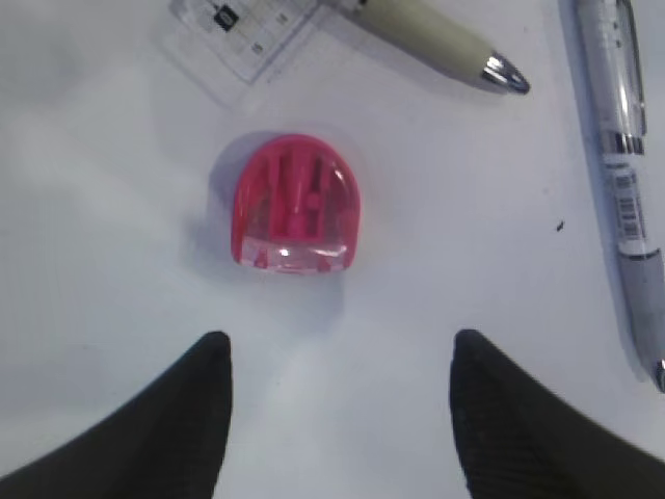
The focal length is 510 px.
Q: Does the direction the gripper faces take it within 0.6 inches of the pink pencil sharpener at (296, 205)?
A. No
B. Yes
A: A
